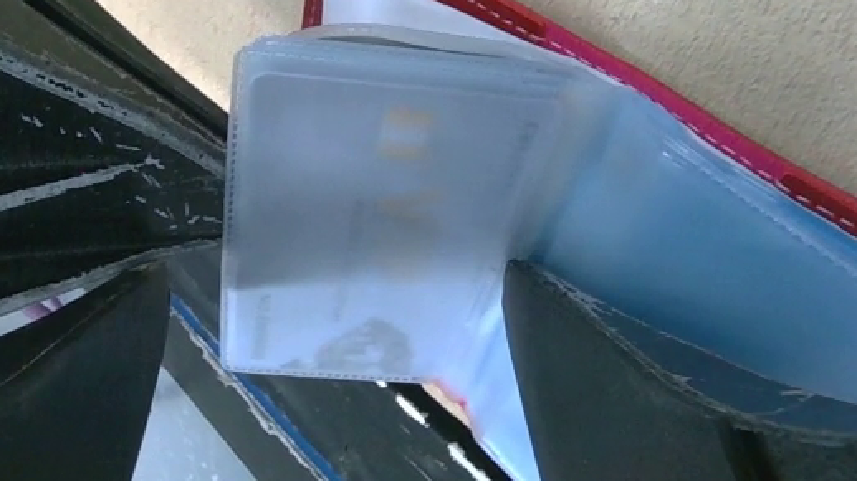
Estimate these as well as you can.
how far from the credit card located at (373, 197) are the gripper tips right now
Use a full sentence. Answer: The straight-line distance between the gripper tips and the credit card located at (373, 197) is 27 millimeters.
